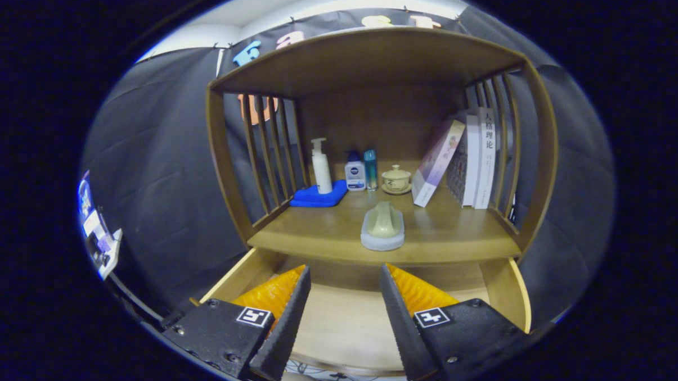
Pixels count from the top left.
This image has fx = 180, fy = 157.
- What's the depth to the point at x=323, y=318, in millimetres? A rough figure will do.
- 251 mm
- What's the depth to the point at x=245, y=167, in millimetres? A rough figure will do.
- 1086 mm
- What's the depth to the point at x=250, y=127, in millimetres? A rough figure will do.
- 360 mm
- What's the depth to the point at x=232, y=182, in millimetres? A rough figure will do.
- 323 mm
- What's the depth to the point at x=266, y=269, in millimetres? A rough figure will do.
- 358 mm
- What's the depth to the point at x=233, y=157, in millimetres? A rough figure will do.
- 1050 mm
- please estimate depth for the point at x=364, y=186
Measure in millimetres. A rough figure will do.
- 545 mm
